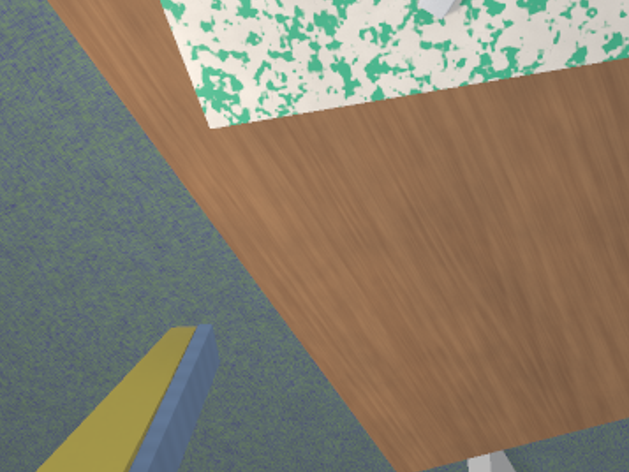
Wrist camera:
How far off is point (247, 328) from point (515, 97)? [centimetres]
About 153.0 centimetres.
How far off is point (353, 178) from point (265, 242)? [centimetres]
About 9.1 centimetres.
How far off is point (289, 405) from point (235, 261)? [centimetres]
About 57.3 centimetres.
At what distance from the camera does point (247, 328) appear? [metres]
Somewhere near 1.826 metres.
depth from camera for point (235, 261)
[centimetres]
Depth: 168.9 centimetres.
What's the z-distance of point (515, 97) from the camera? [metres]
Around 0.371 metres.
